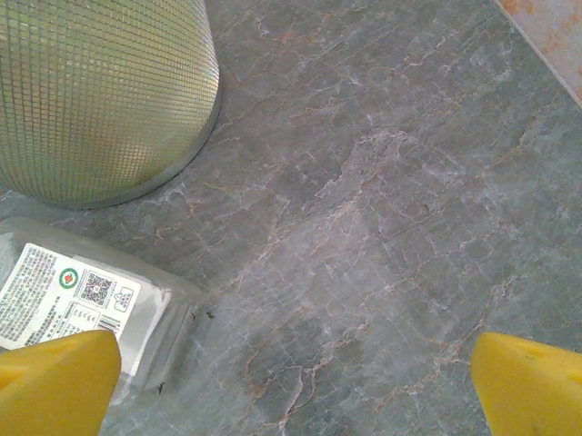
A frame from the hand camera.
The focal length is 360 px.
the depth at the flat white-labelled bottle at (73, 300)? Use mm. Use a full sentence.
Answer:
The estimated depth of the flat white-labelled bottle at (73, 300) from the camera is 215 mm.
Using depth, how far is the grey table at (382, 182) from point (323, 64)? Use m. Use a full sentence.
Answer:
The actual distance between the grey table at (382, 182) and point (323, 64) is close to 0.127 m.
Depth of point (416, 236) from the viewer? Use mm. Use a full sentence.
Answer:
The estimated depth of point (416, 236) from the camera is 275 mm.
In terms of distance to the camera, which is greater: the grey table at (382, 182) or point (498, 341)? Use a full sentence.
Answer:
Depth comparison of the grey table at (382, 182) and point (498, 341): the farther is the grey table at (382, 182).
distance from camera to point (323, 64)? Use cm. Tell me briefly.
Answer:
In camera coordinates, point (323, 64) has a depth of 32.8 cm.
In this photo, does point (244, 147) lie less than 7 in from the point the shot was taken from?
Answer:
no
